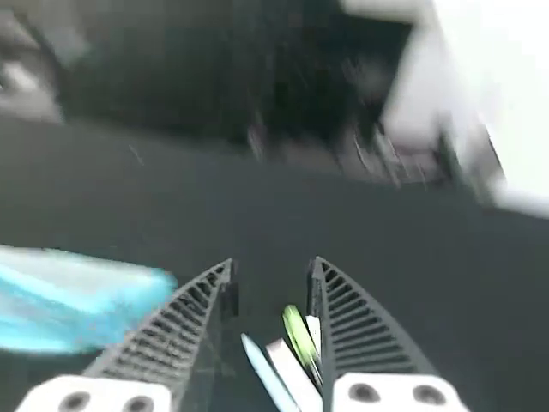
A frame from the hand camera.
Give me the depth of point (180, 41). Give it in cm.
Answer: Maybe 89 centimeters.
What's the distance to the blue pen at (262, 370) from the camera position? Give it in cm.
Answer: Around 31 centimeters.
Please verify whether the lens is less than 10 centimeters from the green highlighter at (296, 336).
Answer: no
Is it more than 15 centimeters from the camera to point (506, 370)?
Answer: yes
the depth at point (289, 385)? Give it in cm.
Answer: Maybe 30 centimeters.
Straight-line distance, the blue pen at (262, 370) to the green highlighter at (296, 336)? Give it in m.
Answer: roughly 0.04 meters
